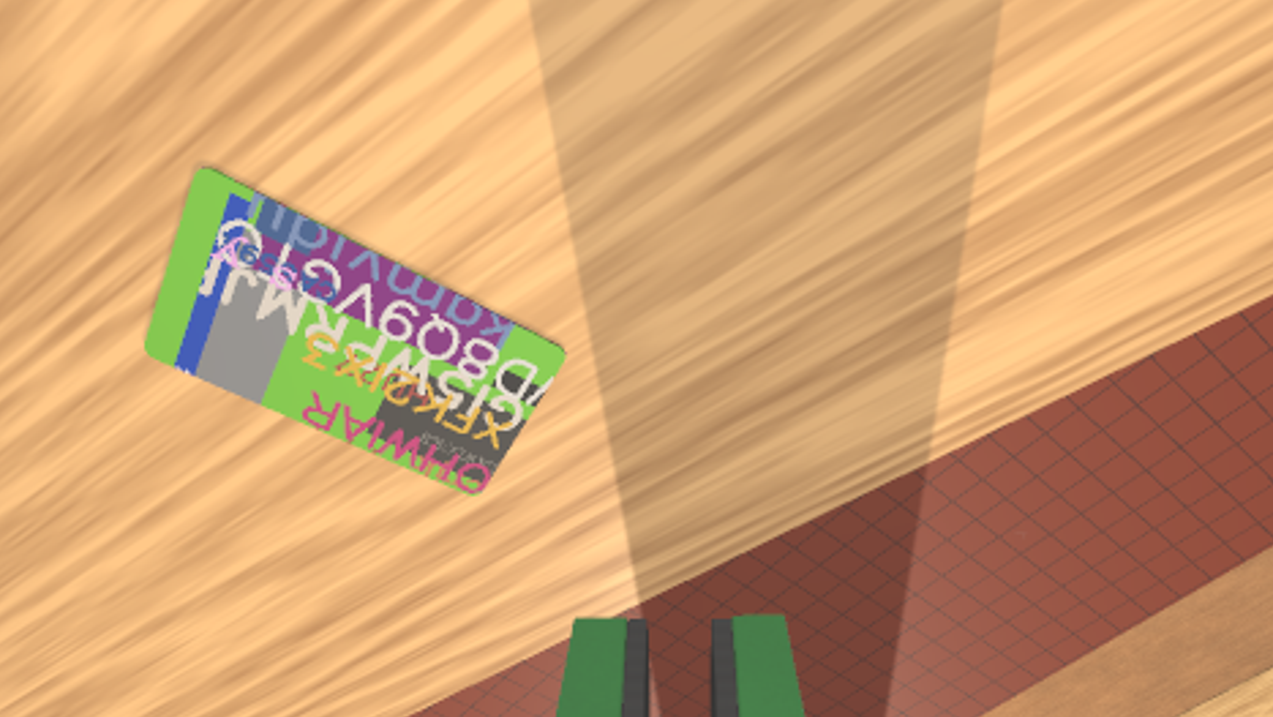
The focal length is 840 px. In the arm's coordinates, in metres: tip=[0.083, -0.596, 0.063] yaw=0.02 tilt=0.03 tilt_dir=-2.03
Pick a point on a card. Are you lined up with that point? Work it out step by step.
Card: pixel (344, 336)
Spot straight below the gripper: (684, 277)
Error right in the picture ~ -0.080 m
Error up in the picture ~ -0.015 m
Picture right, in the arm's axes = (cos(yaw), sin(yaw)) = (cos(0.02), sin(0.02)) = (1.000, 0.020)
Picture up, in the arm's axes = (-sin(yaw), cos(yaw)) = (-0.020, 1.000)
Move = error right * picture right + error up * picture up = -0.080 * (1.000, 0.020) + (-0.015) * (-0.020, 1.000) = (-0.080, -0.017) m
New position = tip + move = (0.083, -0.596) + (-0.080, -0.017) = (0.003, -0.613) m
Distance to move = sqrt((-0.080)**2 + (-0.017)**2) = 0.082 m
Lined up (within 0.02 m)? 0.082 >= 0.02, so no
